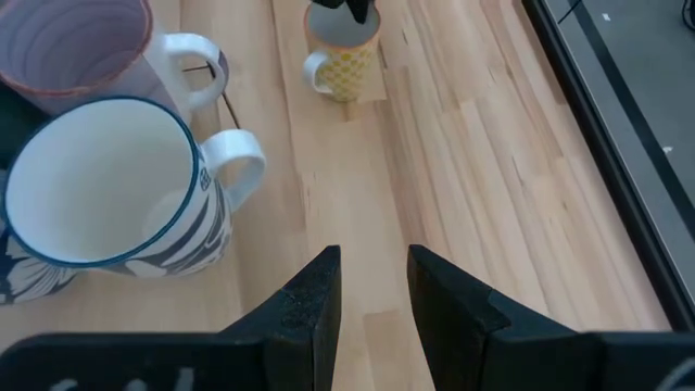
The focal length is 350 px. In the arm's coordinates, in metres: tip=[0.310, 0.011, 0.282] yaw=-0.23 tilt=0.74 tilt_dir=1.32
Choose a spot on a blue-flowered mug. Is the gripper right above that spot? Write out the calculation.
Blue-flowered mug: at (119, 205)
Going straight down, the gripper lands at: (348, 316)
Gap right in the image ≈ -0.117 m
Gap up in the image ≈ 0.035 m
Image right, in the arm's axes = (cos(yaw), sin(yaw)) = (cos(-0.23), sin(-0.23)) = (0.974, -0.228)
Image up, in the arm's axes = (-sin(yaw), cos(yaw)) = (0.228, 0.974)
Move = gap right × image right + gap up × image up = -0.117 × (0.974, -0.228) + 0.035 × (0.228, 0.974) = (-0.106, 0.061) m
New position = tip + move = (0.310, 0.011) + (-0.106, 0.061) = (0.204, 0.072) m
Distance to move = √((-0.106)² + 0.061²) = 0.122 m
Lined up (within 0.02 m)? 0.122 ≥ 0.02, so no
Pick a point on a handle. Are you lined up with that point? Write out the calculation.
Handle: at (232, 146)
Going straight down, the gripper lands at: (348, 316)
Gap right in the image ≈ -0.067 m
Gap up in the image ≈ 0.068 m
Image right, in the arm's axes = (cos(yaw), sin(yaw)) = (cos(-0.23), sin(-0.23)) = (0.974, -0.228)
Image up, in the arm's axes = (-sin(yaw), cos(yaw)) = (0.228, 0.974)
Move = gap right × image right + gap up × image up = -0.067 × (0.974, -0.228) + 0.068 × (0.228, 0.974) = (-0.050, 0.082) m
New position = tip + move = (0.310, 0.011) + (-0.050, 0.082) = (0.260, 0.093) m
Distance to move = √((-0.050)² + 0.082²) = 0.096 m
Lined up (within 0.02 m)? 0.096 ≥ 0.02, so no
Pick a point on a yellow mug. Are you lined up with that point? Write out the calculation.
Yellow mug: at (343, 39)
Going straight down, the gripper lands at: (348, 316)
Gap right in the image ≈ -0.010 m
Gap up in the image ≈ 0.280 m
Image right, in the arm's axes = (cos(yaw), sin(yaw)) = (cos(-0.23), sin(-0.23)) = (0.974, -0.228)
Image up, in the arm's axes = (-sin(yaw), cos(yaw)) = (0.228, 0.974)
Move = gap right × image right + gap up × image up = -0.010 × (0.974, -0.228) + 0.280 × (0.228, 0.974) = (0.054, 0.275) m
New position = tip + move = (0.310, 0.011) + (0.054, 0.275) = (0.364, 0.286) m
Distance to move = √(0.054² + 0.275²) = 0.280 m
Lined up (within 0.02 m)? 0.280 ≥ 0.02, so no
